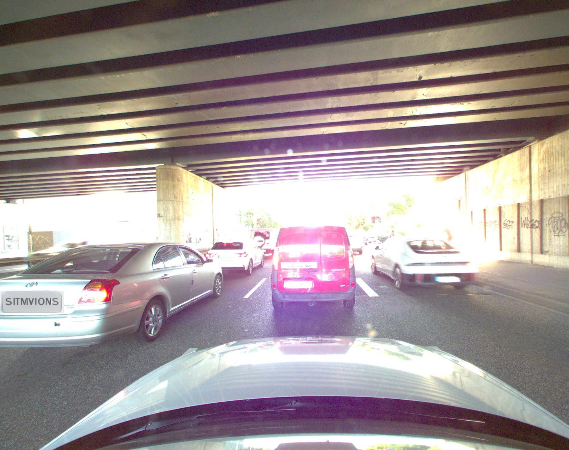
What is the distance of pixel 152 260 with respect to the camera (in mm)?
4251

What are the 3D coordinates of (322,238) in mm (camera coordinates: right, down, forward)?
(778, 262, 5180)

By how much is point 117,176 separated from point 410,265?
57.7ft

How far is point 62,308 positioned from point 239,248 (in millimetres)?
7113

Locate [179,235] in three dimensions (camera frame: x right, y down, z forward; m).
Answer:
(-4.97, 0.53, 13.22)

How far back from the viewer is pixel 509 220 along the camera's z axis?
1046 cm

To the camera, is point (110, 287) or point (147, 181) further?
point (147, 181)

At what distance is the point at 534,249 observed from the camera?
9.23m

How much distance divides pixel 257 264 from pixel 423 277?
24.6ft

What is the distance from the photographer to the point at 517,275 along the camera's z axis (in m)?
7.28

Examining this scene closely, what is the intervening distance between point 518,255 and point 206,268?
12.1 m

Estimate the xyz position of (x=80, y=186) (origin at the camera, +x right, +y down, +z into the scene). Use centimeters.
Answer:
(-1425, -265, 2036)

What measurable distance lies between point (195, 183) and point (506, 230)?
15400mm

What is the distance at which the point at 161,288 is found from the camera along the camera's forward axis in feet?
13.9

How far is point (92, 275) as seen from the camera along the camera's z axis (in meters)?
3.54

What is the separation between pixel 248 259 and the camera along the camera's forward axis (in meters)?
10.3

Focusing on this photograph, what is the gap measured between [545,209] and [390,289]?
7172mm

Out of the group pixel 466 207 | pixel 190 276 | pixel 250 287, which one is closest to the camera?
pixel 190 276

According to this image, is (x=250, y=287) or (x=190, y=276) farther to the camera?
(x=250, y=287)

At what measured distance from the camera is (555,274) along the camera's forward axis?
6.89 m

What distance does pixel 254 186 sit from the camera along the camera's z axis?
20354mm

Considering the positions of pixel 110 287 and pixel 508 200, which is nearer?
pixel 110 287

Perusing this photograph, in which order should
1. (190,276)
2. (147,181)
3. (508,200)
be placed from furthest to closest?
1. (147,181)
2. (508,200)
3. (190,276)
